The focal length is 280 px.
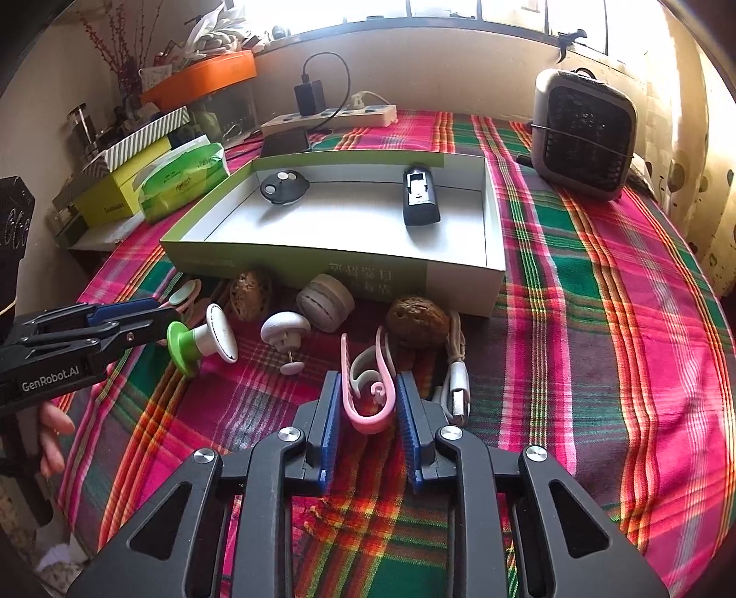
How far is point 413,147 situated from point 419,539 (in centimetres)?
37.2

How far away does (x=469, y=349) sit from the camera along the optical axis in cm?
13.6

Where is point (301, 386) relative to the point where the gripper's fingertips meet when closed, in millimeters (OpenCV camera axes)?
(-33, 2, 5)

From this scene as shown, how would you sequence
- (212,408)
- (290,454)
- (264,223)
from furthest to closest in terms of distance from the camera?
(264,223), (212,408), (290,454)

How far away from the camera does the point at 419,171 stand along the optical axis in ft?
0.71

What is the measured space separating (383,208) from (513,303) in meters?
0.13

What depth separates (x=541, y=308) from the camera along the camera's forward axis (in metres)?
0.14

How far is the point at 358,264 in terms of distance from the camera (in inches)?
5.58

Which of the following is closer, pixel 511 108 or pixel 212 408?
pixel 212 408

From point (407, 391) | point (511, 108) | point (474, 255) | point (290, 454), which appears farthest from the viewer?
point (511, 108)

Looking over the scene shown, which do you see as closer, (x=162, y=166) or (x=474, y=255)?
(x=474, y=255)

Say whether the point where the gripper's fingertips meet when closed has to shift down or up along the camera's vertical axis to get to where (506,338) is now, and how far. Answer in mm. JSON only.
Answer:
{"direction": "up", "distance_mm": 21}

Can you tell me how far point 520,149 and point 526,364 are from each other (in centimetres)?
34.0

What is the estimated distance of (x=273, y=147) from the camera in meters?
0.36

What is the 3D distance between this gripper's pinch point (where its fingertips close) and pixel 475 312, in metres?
0.07

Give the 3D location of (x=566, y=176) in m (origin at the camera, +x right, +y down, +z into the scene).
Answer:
(0.209, -0.138, 0.218)

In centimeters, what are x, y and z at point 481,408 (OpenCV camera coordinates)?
(5.3, 4.6, 11.7)

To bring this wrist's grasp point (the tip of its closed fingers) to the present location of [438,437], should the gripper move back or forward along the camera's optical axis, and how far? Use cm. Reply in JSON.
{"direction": "back", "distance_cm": 5.3}

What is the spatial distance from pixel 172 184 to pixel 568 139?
467 millimetres

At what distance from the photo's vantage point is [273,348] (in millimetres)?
150

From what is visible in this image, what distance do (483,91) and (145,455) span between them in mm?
703

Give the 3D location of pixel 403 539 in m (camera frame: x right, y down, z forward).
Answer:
(0.015, 0.092, 0.084)

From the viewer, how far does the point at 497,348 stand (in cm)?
13.4

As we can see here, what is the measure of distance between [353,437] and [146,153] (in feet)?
1.80

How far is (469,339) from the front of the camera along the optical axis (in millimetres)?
140

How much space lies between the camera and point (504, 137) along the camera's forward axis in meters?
0.34
